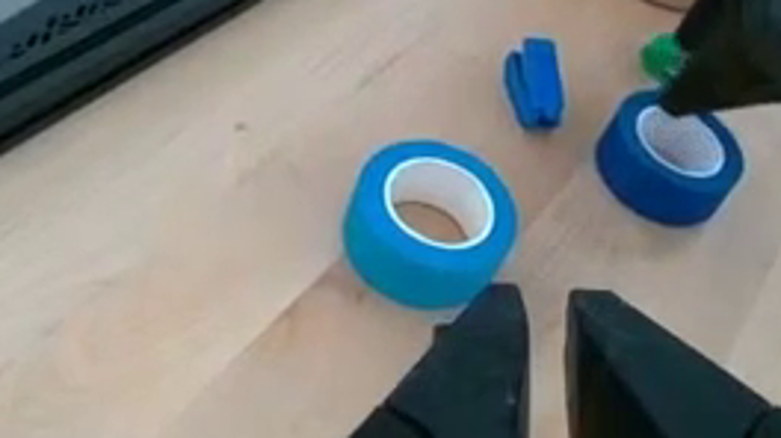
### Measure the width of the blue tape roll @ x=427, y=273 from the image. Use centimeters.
6 centimeters, roughly.

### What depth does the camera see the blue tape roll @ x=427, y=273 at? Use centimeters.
Approximately 34 centimeters.

